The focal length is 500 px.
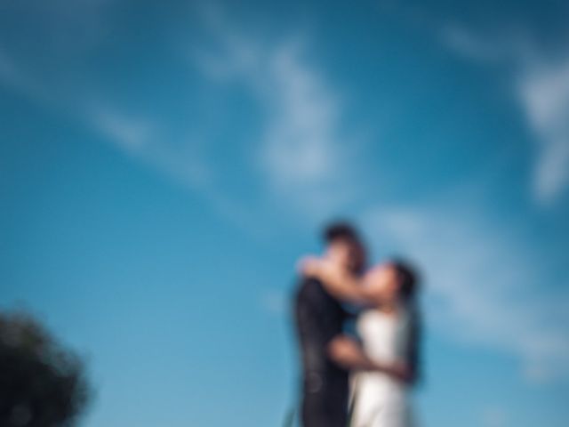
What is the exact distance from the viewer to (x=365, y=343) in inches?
170

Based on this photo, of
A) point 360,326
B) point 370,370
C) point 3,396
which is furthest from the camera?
point 3,396

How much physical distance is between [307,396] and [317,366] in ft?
0.80

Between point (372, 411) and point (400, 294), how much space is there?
1.02 meters

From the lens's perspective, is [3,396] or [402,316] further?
[3,396]

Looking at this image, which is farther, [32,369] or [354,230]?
[32,369]

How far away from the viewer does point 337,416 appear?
3750 millimetres

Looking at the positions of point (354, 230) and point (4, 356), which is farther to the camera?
point (4, 356)

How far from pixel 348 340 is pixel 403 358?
0.53 metres

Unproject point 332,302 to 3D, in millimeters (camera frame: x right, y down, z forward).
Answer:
(391, 713, 4062)

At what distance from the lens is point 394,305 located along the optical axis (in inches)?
173

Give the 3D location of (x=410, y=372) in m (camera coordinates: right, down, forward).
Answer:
(0.96, 1.22, 3.86)

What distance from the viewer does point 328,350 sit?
3.83 metres

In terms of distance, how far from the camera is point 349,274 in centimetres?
435

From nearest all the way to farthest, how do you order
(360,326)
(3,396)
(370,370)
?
(370,370)
(360,326)
(3,396)

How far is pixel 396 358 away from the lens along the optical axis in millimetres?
4090

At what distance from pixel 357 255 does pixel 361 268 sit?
14 cm

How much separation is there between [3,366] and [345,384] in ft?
83.6

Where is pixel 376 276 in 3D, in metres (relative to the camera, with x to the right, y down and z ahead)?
(0.82, 0.56, 4.48)

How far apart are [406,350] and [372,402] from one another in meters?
0.50

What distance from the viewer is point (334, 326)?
13.0 feet

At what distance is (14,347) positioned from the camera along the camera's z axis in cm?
2492

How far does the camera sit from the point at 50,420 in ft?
81.3
